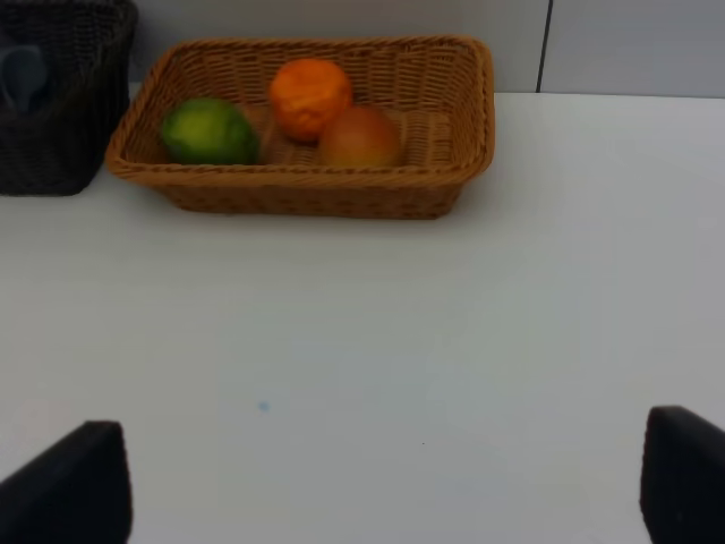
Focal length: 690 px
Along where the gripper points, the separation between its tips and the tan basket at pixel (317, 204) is 0.433 m.
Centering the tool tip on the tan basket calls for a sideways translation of 0.027 m left.
